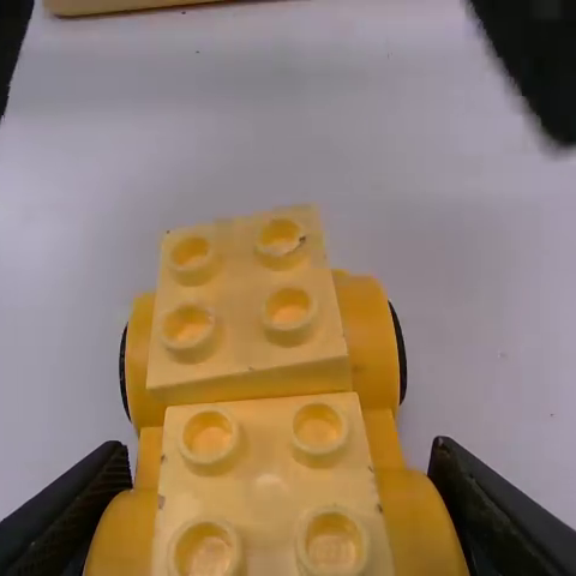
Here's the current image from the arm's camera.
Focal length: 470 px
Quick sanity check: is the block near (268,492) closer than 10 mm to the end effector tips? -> No
